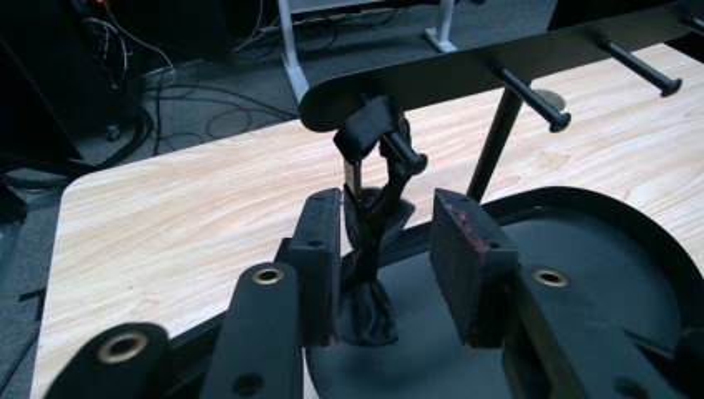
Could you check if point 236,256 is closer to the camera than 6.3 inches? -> no
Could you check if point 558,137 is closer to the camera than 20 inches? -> yes
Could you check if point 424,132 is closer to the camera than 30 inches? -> yes
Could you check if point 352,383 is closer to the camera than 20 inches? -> yes
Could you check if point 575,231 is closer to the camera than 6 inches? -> no
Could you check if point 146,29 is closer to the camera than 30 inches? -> no
